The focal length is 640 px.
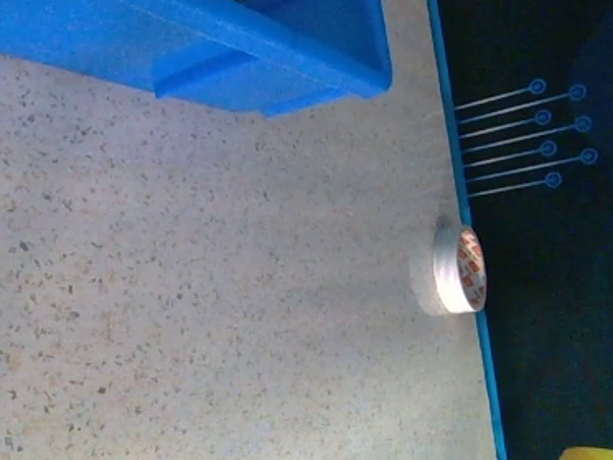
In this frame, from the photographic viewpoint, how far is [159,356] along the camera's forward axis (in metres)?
0.31

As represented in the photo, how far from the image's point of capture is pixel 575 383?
2.455 ft

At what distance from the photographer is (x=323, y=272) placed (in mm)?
470

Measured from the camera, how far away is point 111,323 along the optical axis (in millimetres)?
290

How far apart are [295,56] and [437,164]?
46.2 centimetres

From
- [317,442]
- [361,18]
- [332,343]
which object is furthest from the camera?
[332,343]

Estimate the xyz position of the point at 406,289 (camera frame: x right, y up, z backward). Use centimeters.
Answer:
(8.8, -5.3, -59.1)

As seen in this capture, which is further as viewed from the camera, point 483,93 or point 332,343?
point 483,93

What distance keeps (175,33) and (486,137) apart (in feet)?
2.02

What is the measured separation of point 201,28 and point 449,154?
0.56 metres

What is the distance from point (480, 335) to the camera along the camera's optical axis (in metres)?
0.76

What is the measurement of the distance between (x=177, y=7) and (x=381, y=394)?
375 mm

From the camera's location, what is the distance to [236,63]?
28.7 centimetres

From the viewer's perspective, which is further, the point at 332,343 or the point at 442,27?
the point at 442,27

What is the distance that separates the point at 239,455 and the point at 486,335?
1.607ft

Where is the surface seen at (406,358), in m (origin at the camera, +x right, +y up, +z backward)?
(0.085, -0.111, -0.566)

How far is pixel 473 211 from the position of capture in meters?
0.81

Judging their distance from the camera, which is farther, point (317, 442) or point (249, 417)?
point (317, 442)

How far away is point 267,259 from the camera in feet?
1.34

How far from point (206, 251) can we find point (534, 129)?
21.37 inches

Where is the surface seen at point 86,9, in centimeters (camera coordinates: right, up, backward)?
(-7.8, 7.9, -22.1)

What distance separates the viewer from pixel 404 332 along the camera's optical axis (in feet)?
1.88

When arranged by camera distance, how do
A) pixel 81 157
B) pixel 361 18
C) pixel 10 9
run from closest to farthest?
1. pixel 10 9
2. pixel 81 157
3. pixel 361 18
